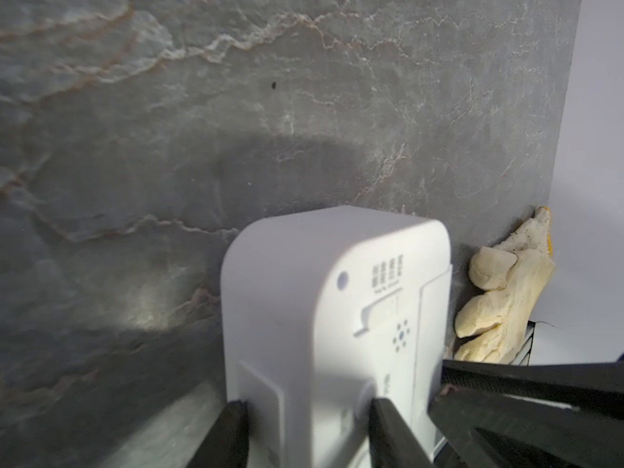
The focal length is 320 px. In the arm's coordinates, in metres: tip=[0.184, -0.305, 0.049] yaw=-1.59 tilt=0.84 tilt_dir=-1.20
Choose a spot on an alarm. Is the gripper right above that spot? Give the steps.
Alarm: at (335, 301)
Spot straight below the gripper: (300, 418)
Offset right in the picture ≈ -0.004 m
Offset up in the picture ≈ 0.039 m
Picture right, in the arm's axes = (cos(yaw), sin(yaw)) = (cos(-1.59), sin(-1.59)) = (-0.019, -1.000)
Picture up, in the arm's axes = (-sin(yaw), cos(yaw)) = (1.000, -0.019)
Move = offset right * picture right + offset up * picture up = -0.004 * (-0.019, -1.000) + 0.039 * (1.000, -0.019) = (0.039, 0.003) m
New position = tip + move = (0.184, -0.305) + (0.039, 0.003) = (0.223, -0.302) m
Distance to move = sqrt(0.039^2 + 0.003^2) = 0.039 m
Lined up (within 0.02 m)? 0.039 >= 0.02, so no
